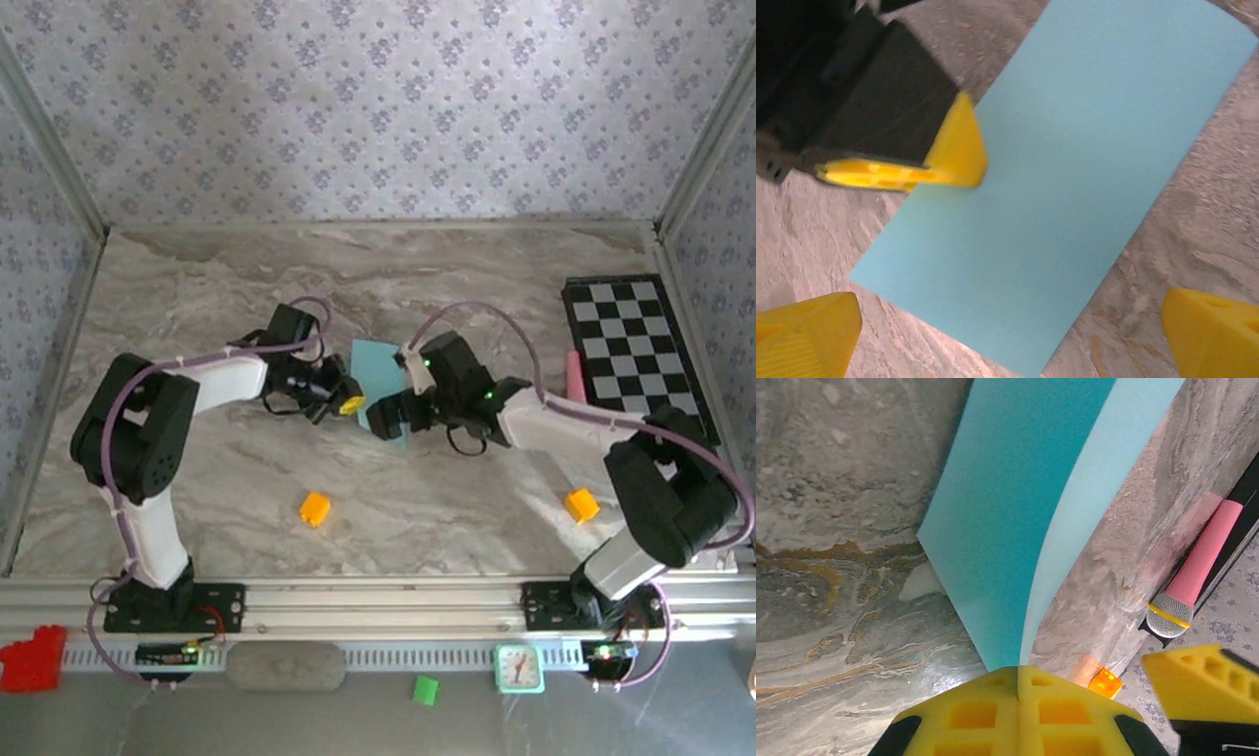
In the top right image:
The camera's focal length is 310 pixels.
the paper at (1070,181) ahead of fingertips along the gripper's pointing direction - 7 cm
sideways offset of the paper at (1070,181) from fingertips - Right by 3 cm
